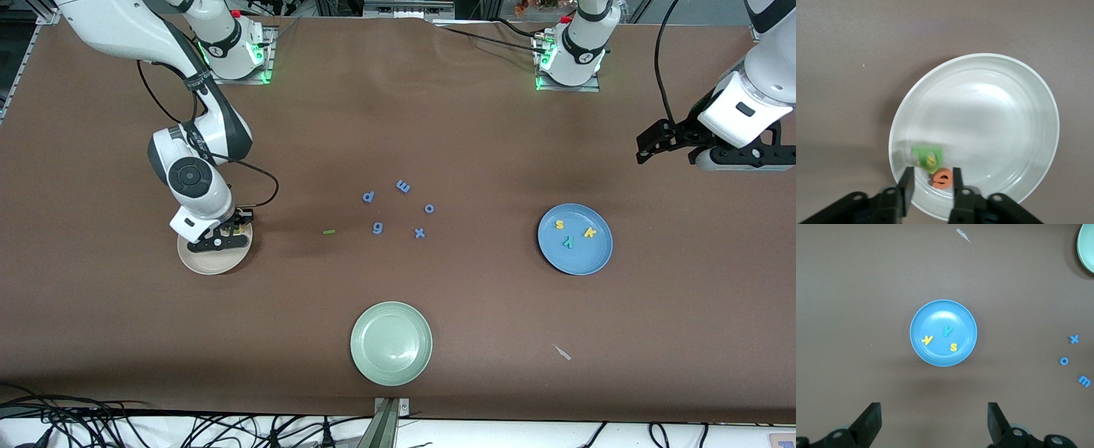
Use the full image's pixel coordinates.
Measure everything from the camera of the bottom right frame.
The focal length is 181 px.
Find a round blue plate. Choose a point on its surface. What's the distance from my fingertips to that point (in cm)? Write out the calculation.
Where the fingertips would meet: pixel (934, 406), depth ≈ 16.4 cm
Round blue plate: pixel (936, 352), depth ≈ 55.5 cm
Ahead = object depth − fingertip depth = 55.5 − 16.4 = 39.1 cm
Right of the fingertips ≈ -2.2 cm
Down from the fingertips ≈ -1.8 cm
Distance = √(ahead² + right² + down²) = √(39.1² + (-2.2)² + (-1.8)²) = 39.2 cm
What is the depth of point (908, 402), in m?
0.579
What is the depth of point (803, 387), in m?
0.567
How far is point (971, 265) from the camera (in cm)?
53.7
